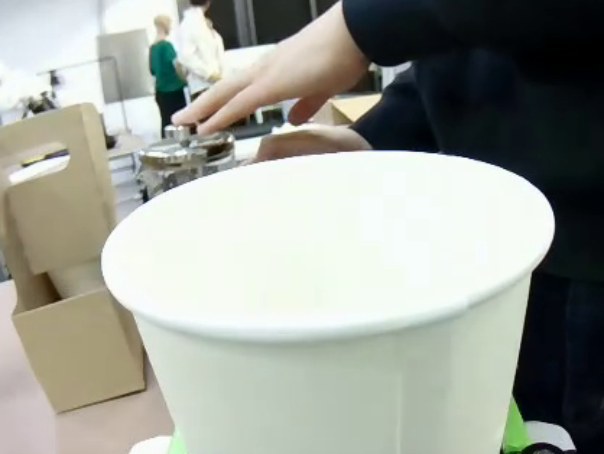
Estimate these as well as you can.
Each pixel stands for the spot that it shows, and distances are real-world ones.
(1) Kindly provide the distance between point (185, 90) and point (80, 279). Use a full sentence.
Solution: The distance from point (185, 90) to point (80, 279) is 397.7 cm.
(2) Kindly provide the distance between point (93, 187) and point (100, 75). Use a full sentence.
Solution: The distance from point (93, 187) to point (100, 75) is 592.1 cm.
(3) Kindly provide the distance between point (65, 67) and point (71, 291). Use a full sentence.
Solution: The distance from point (65, 67) to point (71, 291) is 595.8 cm.
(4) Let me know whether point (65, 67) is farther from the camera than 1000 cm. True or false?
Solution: False.
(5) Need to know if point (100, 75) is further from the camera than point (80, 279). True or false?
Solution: True.
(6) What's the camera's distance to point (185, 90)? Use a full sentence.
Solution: Looking through the camera, point (185, 90) is about 418.6 cm away.
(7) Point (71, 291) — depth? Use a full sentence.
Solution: Judging by eye, point (71, 291) is 46.7 cm from the camera.
